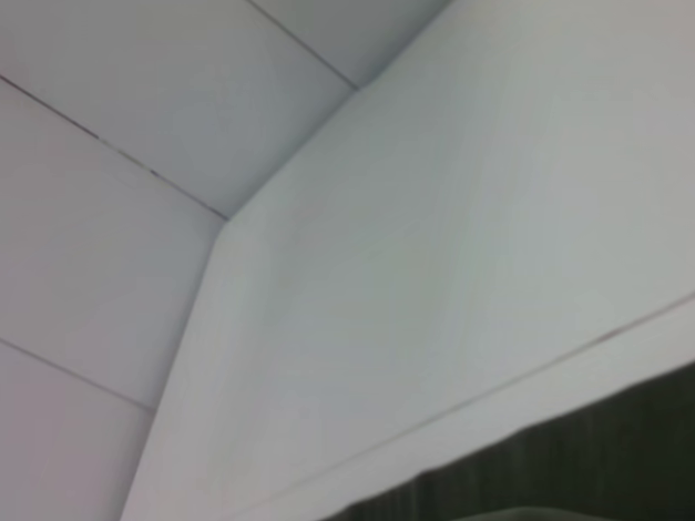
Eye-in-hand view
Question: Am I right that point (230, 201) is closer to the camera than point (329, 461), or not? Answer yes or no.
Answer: No

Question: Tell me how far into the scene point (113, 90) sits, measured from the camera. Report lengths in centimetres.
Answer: 104.2

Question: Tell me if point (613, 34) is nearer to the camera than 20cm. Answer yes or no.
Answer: No

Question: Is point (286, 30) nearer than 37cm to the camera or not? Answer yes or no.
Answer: No

